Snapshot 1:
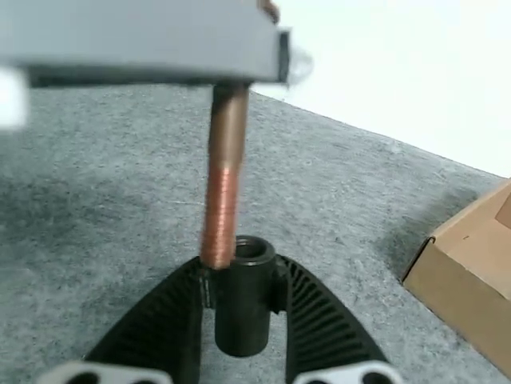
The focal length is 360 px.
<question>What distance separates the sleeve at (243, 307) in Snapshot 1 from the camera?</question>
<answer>approx. 4.7 inches</answer>
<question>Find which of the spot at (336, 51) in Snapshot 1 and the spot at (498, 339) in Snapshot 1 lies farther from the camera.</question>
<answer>the spot at (336, 51) in Snapshot 1</answer>
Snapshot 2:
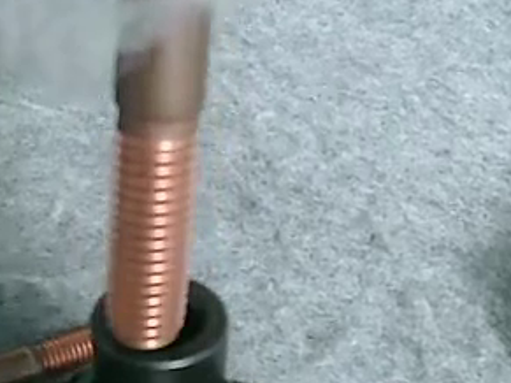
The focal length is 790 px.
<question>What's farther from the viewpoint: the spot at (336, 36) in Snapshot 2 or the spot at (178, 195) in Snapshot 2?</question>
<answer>the spot at (336, 36) in Snapshot 2</answer>
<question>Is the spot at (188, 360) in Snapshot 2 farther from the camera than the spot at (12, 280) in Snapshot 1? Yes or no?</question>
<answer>no</answer>
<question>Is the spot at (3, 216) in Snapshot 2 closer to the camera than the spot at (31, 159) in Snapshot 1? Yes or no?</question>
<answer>yes</answer>
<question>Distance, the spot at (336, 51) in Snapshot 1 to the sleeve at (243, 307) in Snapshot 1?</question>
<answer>approx. 14.8 inches</answer>
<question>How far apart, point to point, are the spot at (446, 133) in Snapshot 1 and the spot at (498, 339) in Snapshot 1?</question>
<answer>approx. 10.3 inches</answer>
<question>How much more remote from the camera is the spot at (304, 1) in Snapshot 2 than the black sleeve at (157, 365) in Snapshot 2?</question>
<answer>approx. 9.4 inches</answer>
